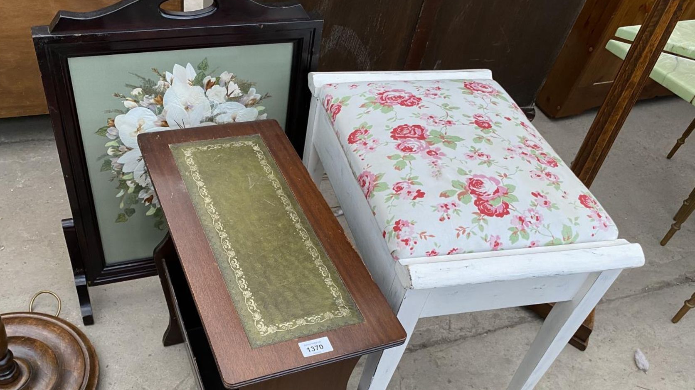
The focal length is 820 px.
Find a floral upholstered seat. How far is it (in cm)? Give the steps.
Pixel: (457, 168)
Edges: (323, 103), (615, 237)
Size in pixels = √((615 − 323)² + (237 − 103)²) = 321 px
Real size ≈ 45.4 cm
Depth = focal length × real size / size in pixels = 820 × 45.4 / 321 = 116.0 cm
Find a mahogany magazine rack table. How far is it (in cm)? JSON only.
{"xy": [262, 305], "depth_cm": 104.3}
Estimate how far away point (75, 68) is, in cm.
121.2
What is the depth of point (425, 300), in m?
1.098
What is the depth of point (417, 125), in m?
1.212
